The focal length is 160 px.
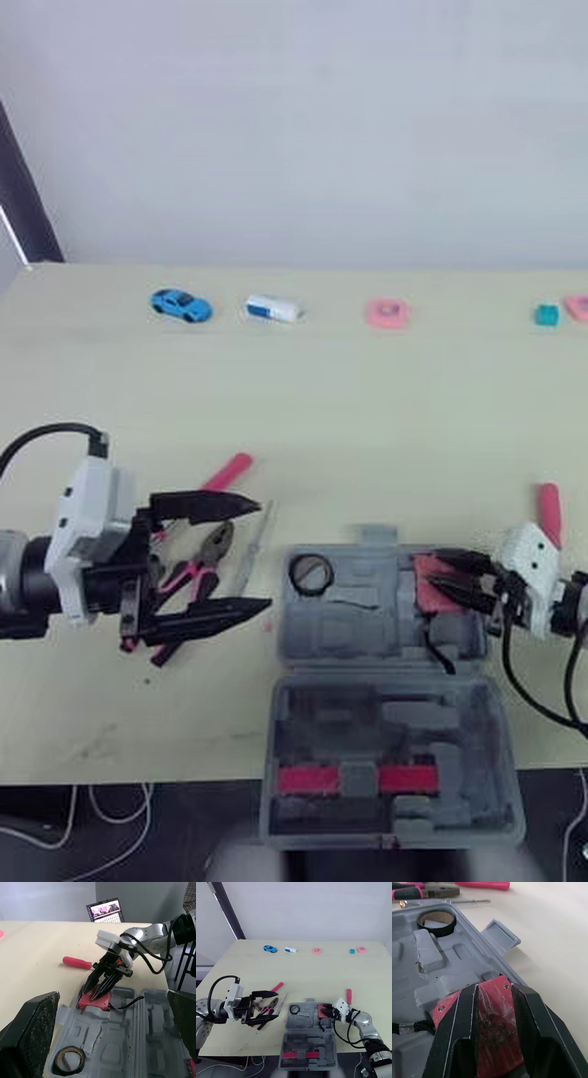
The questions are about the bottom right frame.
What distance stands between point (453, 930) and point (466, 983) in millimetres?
85

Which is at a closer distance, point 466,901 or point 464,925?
point 464,925

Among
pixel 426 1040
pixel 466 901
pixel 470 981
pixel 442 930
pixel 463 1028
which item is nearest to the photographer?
pixel 463 1028

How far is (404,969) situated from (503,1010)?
0.307 feet

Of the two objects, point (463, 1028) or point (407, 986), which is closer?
point (463, 1028)

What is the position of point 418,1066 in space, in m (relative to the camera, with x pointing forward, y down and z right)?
(0.088, 0.049, -0.040)

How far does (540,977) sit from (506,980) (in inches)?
1.98

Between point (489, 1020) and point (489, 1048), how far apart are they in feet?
0.05

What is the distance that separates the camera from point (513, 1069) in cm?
8.1

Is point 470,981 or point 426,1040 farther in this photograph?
point 470,981

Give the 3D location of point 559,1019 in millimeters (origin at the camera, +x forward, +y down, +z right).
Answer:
(65, 16, 28)

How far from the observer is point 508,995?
10.4 centimetres

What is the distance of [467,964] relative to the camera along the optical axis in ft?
0.47

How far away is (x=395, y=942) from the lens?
156 millimetres

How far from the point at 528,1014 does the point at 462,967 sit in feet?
0.28

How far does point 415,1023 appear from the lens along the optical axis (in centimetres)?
9.8

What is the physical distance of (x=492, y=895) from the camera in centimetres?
28.3

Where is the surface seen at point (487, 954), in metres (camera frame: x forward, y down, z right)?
(0.147, -0.024, -0.002)

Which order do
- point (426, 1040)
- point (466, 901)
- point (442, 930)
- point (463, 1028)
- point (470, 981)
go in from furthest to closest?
point (466, 901), point (442, 930), point (470, 981), point (426, 1040), point (463, 1028)

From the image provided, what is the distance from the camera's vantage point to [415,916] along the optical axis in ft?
0.59

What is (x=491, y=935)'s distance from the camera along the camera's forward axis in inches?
6.13

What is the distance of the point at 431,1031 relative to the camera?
0.10m
